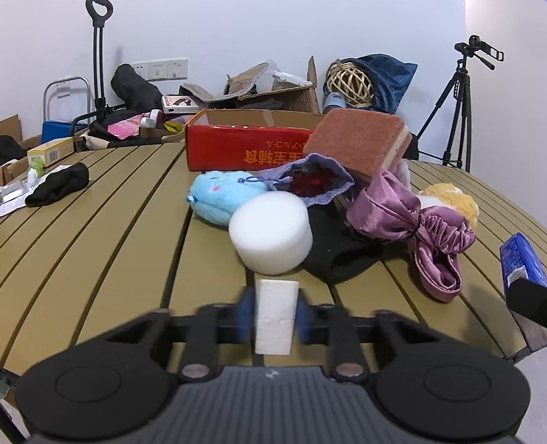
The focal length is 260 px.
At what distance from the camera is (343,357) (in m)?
0.064

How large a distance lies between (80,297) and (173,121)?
24.06 inches

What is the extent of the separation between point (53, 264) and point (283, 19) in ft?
3.832

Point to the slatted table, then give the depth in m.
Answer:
(99, 212), 0.263 m

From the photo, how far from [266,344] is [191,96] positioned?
814 millimetres

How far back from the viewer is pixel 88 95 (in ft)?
2.833

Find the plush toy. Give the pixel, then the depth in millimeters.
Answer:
(219,196), 236 millimeters

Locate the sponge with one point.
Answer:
[360,141]

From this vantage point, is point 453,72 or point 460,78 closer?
point 460,78

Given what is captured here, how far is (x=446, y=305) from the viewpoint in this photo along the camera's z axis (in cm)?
17.4

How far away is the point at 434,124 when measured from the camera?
116.2cm

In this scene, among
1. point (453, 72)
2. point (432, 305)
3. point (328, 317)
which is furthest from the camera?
point (453, 72)

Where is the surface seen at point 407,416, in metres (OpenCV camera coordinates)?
(0.028, 0.040, 0.039)

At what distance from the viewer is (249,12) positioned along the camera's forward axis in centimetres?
84.7

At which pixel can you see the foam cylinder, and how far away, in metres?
[271, 233], 0.179 metres

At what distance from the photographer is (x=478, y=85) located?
1290 millimetres

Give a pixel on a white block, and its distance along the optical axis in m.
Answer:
[275, 319], 0.124 m

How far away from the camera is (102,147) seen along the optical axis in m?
0.595

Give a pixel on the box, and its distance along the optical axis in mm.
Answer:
[247,148], 380 mm

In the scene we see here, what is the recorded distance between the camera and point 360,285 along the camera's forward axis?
0.637 ft

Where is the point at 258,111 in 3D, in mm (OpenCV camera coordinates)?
(-34, -254, 567)

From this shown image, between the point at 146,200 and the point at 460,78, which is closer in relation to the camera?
the point at 146,200

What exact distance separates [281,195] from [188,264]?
92 millimetres
